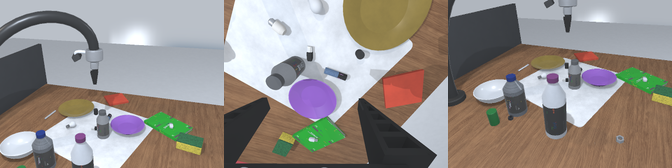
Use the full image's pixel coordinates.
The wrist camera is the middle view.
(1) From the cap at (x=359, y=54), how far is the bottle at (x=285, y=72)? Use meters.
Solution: 0.173m.
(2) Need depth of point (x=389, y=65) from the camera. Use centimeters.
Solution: 30.2cm.
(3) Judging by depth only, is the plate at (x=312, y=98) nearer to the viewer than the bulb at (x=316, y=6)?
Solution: No.
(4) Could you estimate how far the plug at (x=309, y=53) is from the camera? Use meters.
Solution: 0.283m.
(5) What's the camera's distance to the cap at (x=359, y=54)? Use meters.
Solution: 0.265m.
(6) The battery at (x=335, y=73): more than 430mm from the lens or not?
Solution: No.
